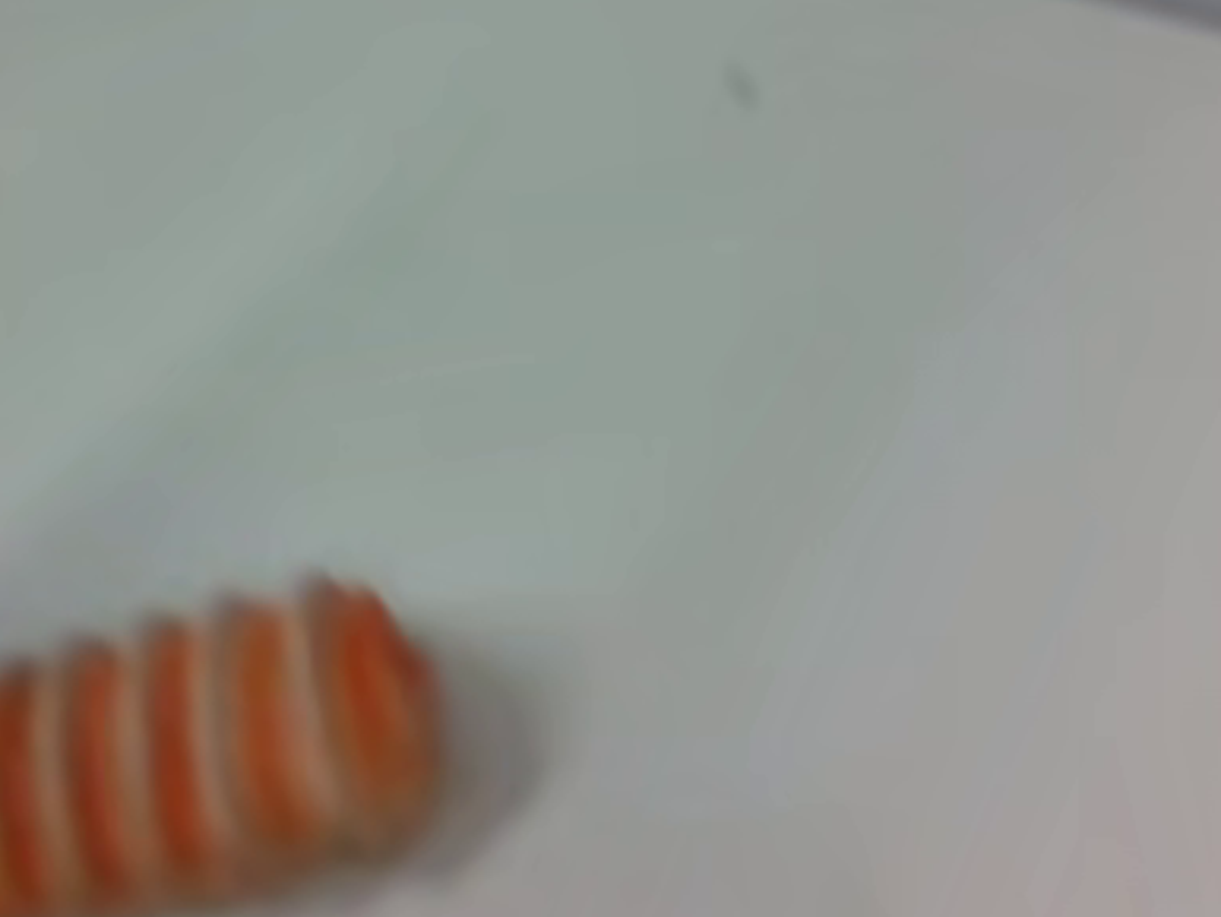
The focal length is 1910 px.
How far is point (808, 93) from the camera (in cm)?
44.7
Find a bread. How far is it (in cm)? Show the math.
Location: (112, 766)
Opposite edges: (72, 645), (146, 916)
Apparent span = sqrt((146 - 72)^2 + (916 - 645)^2) = 281 px
True span ≈ 5.3 cm
Distance = focal length * true span / apparent span = 1910 * 5.3 / 281 = 36.0 cm
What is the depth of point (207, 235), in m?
0.499
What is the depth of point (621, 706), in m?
0.370
